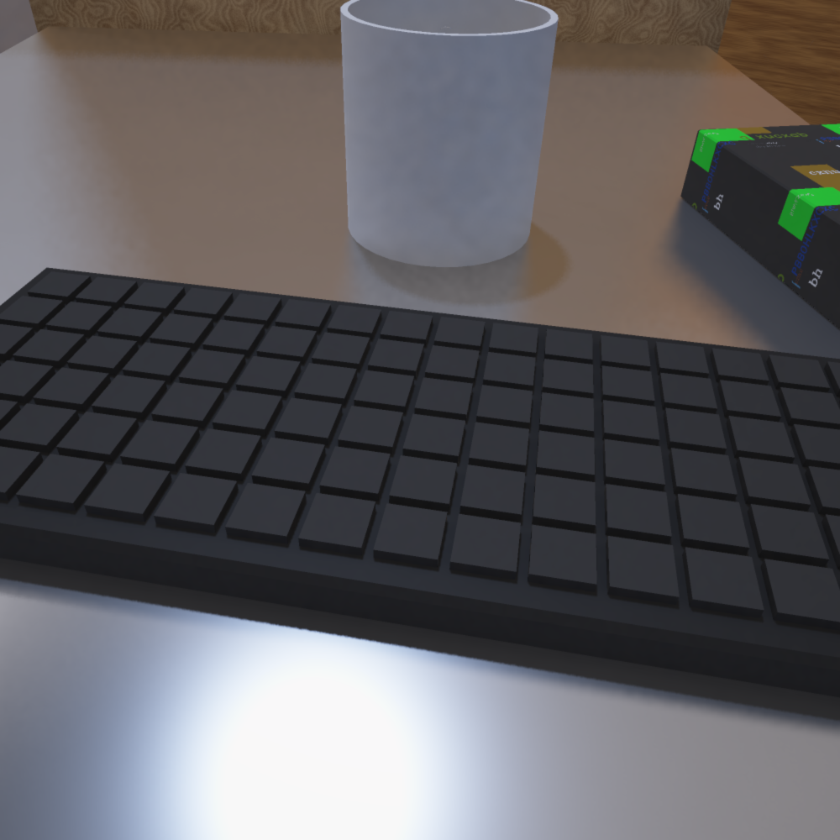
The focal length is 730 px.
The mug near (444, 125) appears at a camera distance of 29 centimetres.
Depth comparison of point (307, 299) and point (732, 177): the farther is point (732, 177).
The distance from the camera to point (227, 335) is 25 centimetres.
